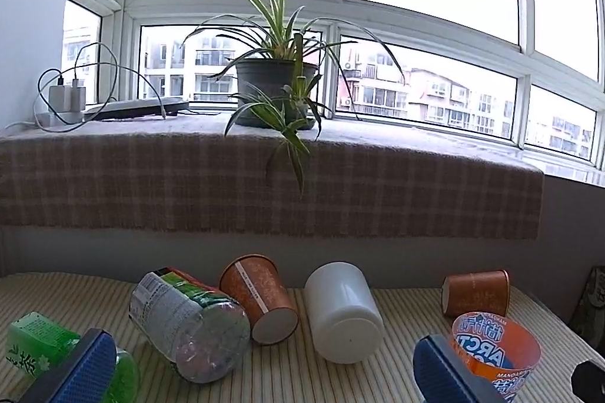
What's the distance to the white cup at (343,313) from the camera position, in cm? 31.4 cm, roughly.
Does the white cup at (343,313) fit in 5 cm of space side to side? no
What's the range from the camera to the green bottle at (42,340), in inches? I'd say 9.6 in.
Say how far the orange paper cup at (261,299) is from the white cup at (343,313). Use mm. About 82 mm.
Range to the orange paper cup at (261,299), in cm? I'd estimate 34.8 cm.
